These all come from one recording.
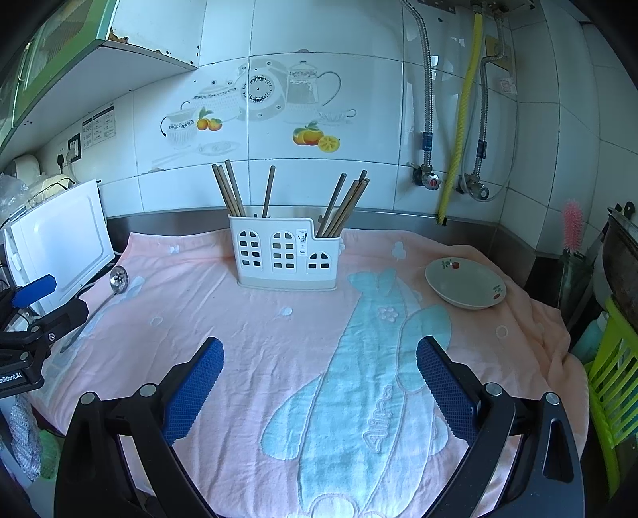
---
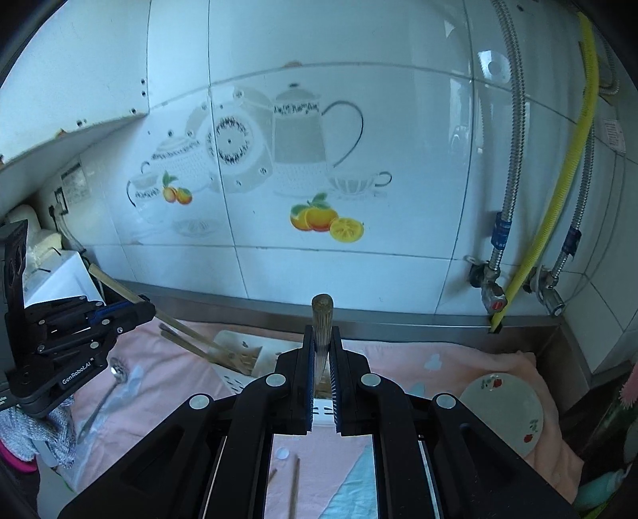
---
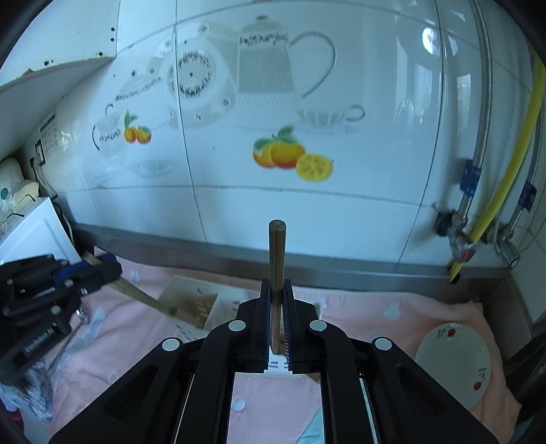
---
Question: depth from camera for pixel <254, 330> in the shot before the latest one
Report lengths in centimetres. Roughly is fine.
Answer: 42 centimeters.

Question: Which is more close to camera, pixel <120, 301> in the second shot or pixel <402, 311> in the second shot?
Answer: Pixel <120, 301> in the second shot, by the look of it.

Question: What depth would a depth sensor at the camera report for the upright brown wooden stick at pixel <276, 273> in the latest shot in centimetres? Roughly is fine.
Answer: Depth: 10 centimeters.

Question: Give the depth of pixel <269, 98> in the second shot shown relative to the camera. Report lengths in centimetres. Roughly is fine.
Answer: I'd estimate 23 centimeters.

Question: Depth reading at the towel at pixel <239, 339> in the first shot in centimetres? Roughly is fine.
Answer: Its depth is about 34 centimeters.

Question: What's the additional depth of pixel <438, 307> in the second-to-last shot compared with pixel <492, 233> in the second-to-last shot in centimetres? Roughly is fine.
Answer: Depth difference is 10 centimeters.

